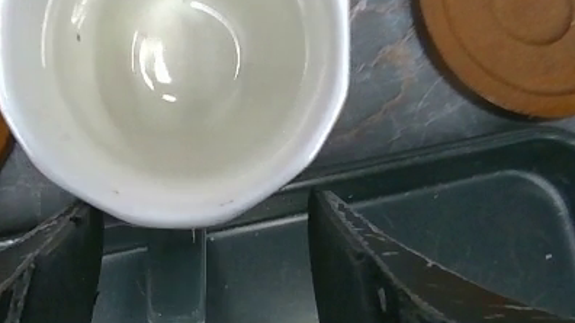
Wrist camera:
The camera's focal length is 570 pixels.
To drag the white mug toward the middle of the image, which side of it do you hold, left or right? right
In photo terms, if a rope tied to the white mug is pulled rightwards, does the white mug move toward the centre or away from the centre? toward the centre
